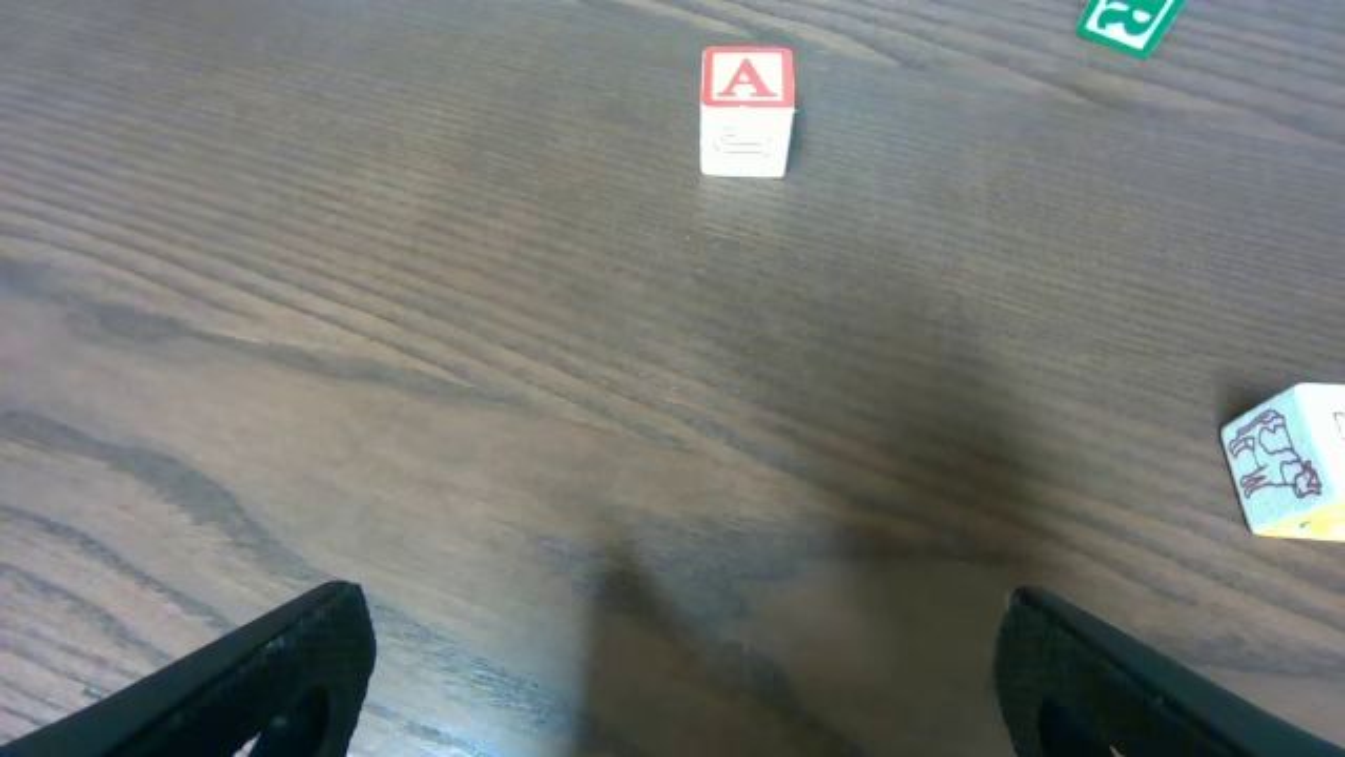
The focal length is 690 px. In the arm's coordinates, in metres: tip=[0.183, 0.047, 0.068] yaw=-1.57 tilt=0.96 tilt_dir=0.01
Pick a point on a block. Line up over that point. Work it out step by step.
Block: at (745, 72)
Going straight down, the gripper lands at: (678, 678)
Offset right in the picture ≈ 0.022 m
Offset up in the picture ≈ 0.179 m
Picture right, in the arm's axes = (cos(yaw), sin(yaw)) = (cos(-1.57), sin(-1.57)) = (0.001, -1.000)
Picture up, in the arm's axes = (-sin(yaw), cos(yaw)) = (1.000, 0.001)
Move = offset right × picture right + offset up × picture up = 0.022 × (0.001, -1.000) + 0.179 × (1.000, 0.001) = (0.179, -0.022) m
New position = tip + move = (0.183, 0.047) + (0.179, -0.022) = (0.362, 0.025) m
Length of the move = √(0.179² + (-0.022)²) = 0.180 m
Lined up before the move (within 0.02 m)? 0.180 ≥ 0.02, so no
